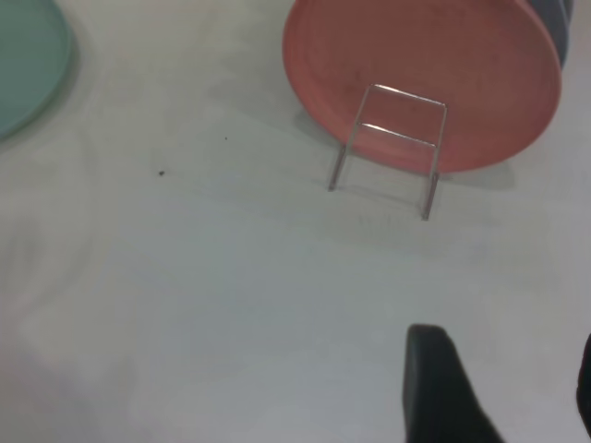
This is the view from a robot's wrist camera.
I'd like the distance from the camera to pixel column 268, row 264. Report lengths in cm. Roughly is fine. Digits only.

47

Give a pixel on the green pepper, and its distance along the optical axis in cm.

not in view

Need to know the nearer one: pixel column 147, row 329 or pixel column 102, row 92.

pixel column 147, row 329

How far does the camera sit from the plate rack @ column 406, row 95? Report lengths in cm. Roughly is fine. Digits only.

46

